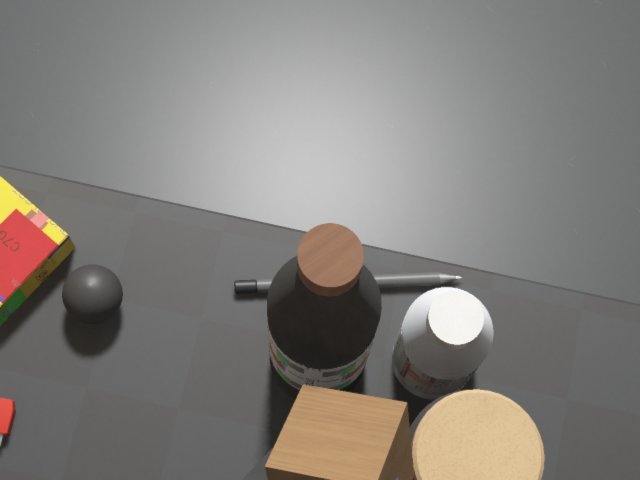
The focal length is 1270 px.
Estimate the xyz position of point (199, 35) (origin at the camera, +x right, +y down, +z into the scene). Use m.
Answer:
(-0.168, -0.285, 1.765)

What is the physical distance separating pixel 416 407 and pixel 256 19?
1084 millimetres

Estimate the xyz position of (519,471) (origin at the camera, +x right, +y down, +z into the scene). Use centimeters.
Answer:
(10.0, 11.6, 63.5)

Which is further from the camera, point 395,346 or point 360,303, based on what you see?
point 395,346

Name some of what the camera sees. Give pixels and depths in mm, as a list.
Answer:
- bottle [322, 313]: 612 mm

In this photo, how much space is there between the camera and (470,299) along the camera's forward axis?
0.687 metres

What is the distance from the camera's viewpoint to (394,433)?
56.9 centimetres

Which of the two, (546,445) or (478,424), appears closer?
(478,424)

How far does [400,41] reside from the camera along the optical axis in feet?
5.809

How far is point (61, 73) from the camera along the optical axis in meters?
1.743

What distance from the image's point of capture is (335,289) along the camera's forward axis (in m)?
0.570

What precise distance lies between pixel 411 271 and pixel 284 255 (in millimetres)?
82

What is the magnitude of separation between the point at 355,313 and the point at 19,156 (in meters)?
1.170

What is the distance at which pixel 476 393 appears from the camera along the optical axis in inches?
25.42

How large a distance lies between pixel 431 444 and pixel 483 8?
1241 millimetres

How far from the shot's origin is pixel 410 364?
0.728 meters

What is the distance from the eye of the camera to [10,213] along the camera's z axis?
78.3cm

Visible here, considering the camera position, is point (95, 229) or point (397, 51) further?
point (397, 51)
